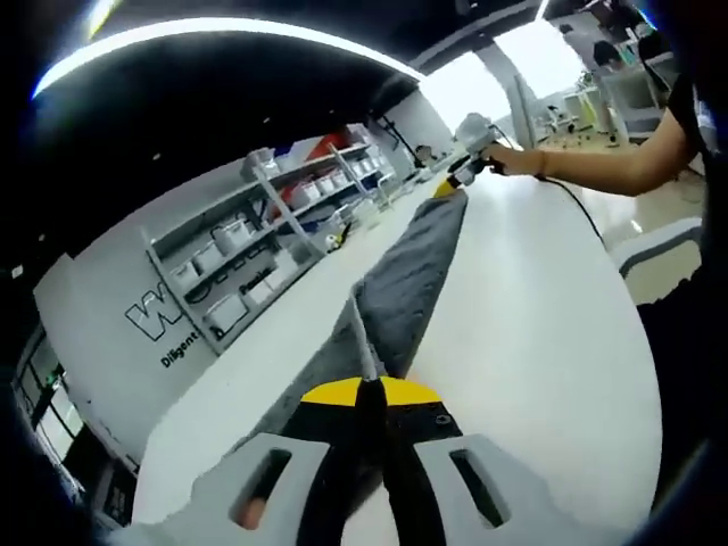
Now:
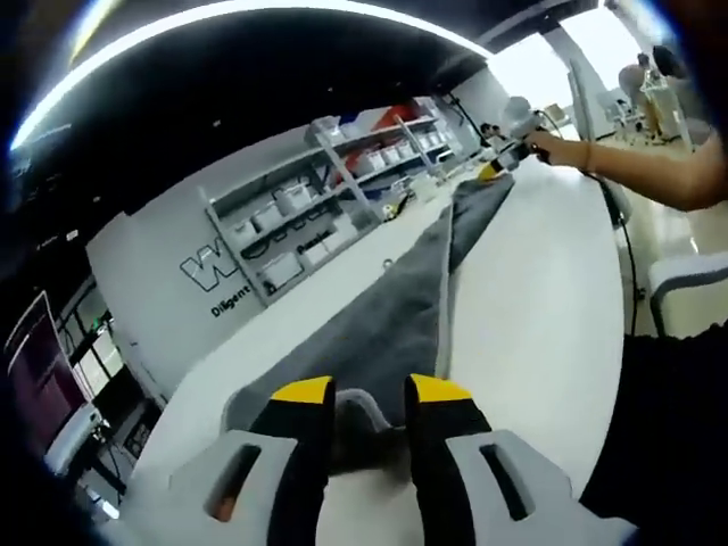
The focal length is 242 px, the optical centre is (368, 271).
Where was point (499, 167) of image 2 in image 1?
[457, 183]
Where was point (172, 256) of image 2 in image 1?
[116, 303]
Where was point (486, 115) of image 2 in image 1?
[419, 137]
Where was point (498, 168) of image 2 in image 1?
[456, 184]
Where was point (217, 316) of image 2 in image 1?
[168, 367]
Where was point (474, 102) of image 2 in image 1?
[408, 125]
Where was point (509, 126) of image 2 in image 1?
[464, 143]
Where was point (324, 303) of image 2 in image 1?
[292, 342]
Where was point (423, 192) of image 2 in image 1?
[367, 219]
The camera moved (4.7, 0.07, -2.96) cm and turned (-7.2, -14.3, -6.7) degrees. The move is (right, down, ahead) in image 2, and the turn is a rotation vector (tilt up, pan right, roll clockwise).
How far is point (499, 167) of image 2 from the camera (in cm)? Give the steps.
In image 1: (457, 183)
Lens distortion: too large to triangulate
Estimated depth ~ 39.1 cm
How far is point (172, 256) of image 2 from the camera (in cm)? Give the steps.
In image 1: (116, 303)
Lens distortion: too large to triangulate
Estimated depth ~ 205.6 cm
